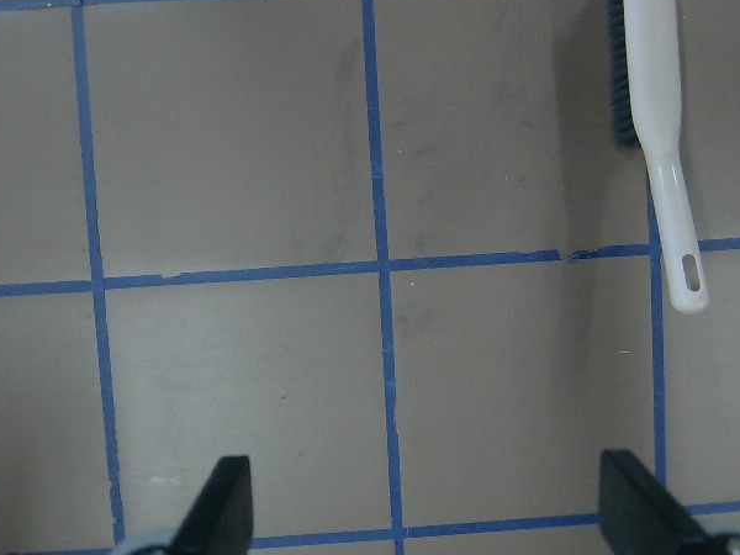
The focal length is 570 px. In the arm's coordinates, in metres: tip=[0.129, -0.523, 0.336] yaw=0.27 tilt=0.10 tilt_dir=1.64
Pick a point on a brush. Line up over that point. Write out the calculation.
Brush: at (646, 80)
Where the gripper would land: (388, 327)
Gap right in the image ≈ 0.201 m
Gap up in the image ≈ 0.192 m
Image right, in the arm's axes = (cos(yaw), sin(yaw)) = (cos(0.27), sin(0.27)) = (0.964, 0.267)
Image up, in the arm's axes = (-sin(yaw), cos(yaw)) = (-0.267, 0.964)
Move = gap right × image right + gap up × image up = 0.201 × (0.964, 0.267) + 0.192 × (-0.267, 0.964) = (0.142, 0.239) m
Target = tip + move = (0.129, -0.523) + (0.142, 0.239) = (0.271, -0.284) m
Length of the move = √(0.142² + 0.239²) = 0.278 m
Already lined up (within 0.02 m)? 0.278 ≥ 0.02, so no
